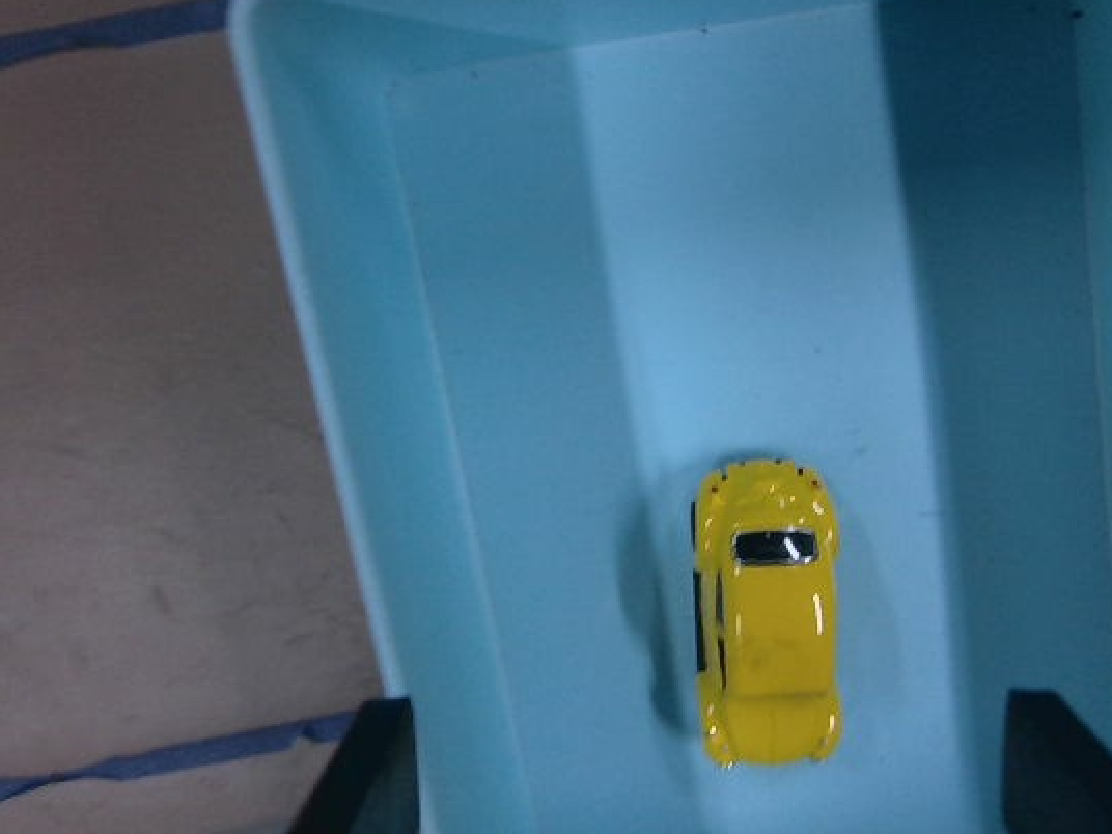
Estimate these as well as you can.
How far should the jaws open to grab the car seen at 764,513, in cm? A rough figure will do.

4 cm.

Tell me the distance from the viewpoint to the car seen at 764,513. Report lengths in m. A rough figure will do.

0.30 m.

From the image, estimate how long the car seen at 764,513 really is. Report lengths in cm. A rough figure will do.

9 cm.

